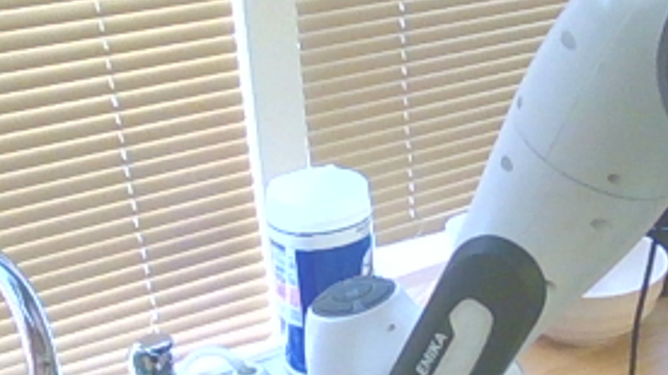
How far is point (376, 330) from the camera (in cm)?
71.6
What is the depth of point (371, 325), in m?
0.71
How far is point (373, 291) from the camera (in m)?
0.73
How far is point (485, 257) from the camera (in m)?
0.55
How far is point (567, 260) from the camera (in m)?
0.55
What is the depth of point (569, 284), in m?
0.56
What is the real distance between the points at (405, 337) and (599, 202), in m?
0.23
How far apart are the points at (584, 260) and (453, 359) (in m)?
0.10
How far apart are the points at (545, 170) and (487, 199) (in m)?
0.04
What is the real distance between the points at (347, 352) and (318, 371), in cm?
3.4
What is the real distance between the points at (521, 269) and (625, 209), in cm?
6.7
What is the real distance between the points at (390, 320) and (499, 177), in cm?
19.1
